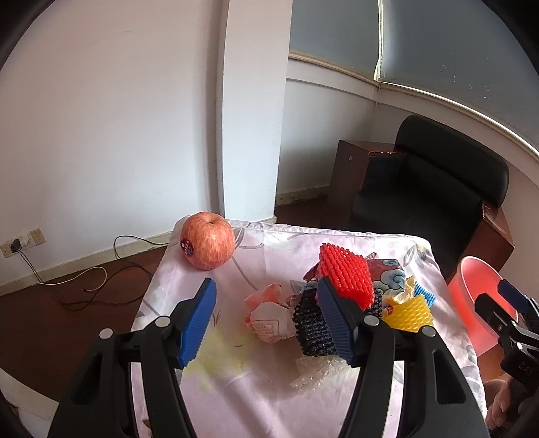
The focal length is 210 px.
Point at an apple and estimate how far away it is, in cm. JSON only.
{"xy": [206, 238], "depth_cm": 26.7}
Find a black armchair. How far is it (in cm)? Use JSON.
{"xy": [437, 186], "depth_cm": 85.9}
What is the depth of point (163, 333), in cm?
6.7
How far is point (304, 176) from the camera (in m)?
1.42
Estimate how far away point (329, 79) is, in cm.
100.3
